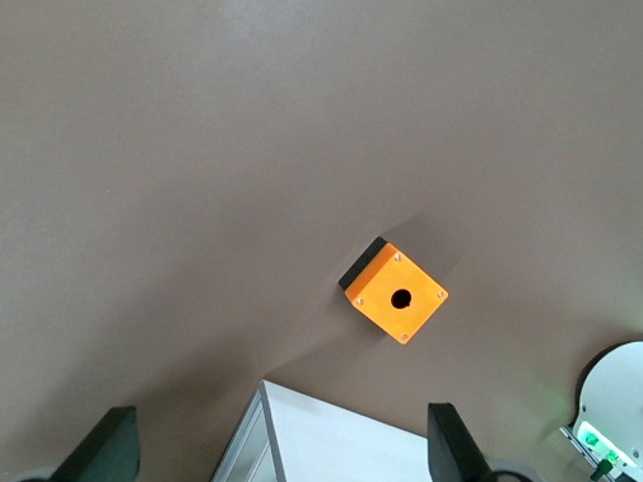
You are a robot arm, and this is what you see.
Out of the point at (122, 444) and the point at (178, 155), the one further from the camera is the point at (178, 155).
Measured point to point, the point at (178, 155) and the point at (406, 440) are 41.4 cm apart.
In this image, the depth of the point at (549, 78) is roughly 53.1 cm.
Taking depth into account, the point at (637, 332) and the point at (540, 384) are 14.6 cm apart.
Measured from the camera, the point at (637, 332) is 64.4 cm away.
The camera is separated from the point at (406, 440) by 58.5 cm.
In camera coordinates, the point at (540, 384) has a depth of 63.6 cm.
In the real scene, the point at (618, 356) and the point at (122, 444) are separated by 66.8 cm, point to point.
